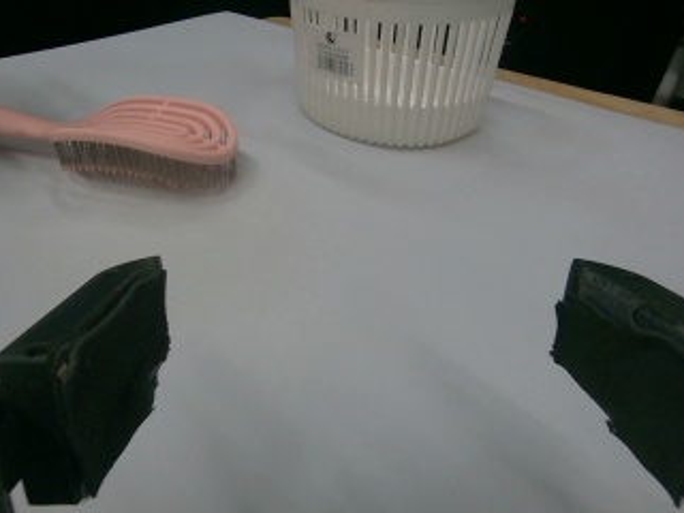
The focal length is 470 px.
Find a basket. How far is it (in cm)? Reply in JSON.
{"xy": [400, 86], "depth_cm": 29.4}
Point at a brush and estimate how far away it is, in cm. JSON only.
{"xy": [137, 133], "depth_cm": 27.6}
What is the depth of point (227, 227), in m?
0.26
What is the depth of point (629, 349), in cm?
7.5
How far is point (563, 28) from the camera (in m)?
1.61
